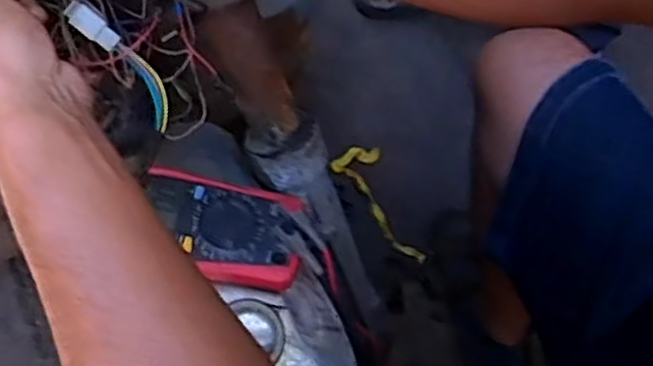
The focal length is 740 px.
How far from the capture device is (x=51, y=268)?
31.7 centimetres

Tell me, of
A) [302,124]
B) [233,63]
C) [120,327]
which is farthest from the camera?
[302,124]

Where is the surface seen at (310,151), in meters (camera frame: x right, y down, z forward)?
(-0.013, -0.026, 0.608)

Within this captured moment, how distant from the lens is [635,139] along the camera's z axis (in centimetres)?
67.3

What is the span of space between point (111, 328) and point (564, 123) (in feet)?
1.620

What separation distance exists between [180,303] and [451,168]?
3.067 ft

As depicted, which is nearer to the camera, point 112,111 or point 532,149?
point 112,111

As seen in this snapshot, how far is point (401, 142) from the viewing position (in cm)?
124.2

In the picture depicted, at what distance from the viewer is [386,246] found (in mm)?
1135

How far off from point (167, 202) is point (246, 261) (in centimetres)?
7.3

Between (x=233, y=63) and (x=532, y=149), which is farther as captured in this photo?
(x=532, y=149)

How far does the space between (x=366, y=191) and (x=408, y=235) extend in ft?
0.432

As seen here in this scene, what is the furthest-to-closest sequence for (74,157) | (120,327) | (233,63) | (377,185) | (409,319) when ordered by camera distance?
1. (377,185)
2. (409,319)
3. (233,63)
4. (74,157)
5. (120,327)

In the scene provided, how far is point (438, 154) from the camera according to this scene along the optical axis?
48.28 inches

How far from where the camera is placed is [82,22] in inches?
17.04

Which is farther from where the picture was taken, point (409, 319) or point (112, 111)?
point (409, 319)

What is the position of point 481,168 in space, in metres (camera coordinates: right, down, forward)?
(0.160, -0.015, 0.764)

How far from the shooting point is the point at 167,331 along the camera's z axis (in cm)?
30.2

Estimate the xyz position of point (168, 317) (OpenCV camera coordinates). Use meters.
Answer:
(-0.066, 0.056, 0.307)

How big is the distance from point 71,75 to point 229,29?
0.177 meters

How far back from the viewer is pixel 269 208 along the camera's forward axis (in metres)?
0.540

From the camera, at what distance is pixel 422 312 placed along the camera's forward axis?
1103mm

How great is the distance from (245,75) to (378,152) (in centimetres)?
69.8
